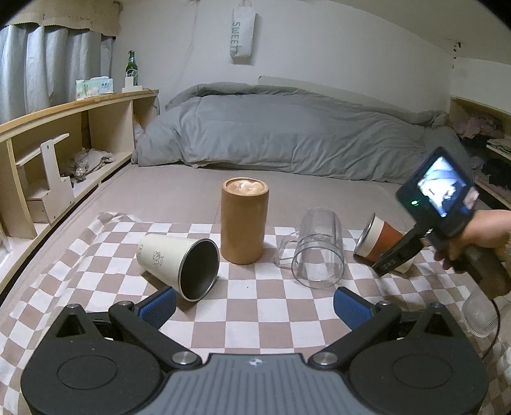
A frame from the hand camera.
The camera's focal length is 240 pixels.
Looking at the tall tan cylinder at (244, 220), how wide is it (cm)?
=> Somewhere near 6.8 centimetres.
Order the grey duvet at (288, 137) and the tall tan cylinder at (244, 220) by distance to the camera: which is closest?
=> The closer one is the tall tan cylinder.
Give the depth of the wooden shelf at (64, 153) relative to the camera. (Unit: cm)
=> Roughly 70.1 centimetres.
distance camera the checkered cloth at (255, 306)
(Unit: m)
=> 0.308 metres from the camera.
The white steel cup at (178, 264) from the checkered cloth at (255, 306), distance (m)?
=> I'd say 0.117 metres.
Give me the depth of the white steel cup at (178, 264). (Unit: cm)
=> Estimated at 26.5 centimetres.
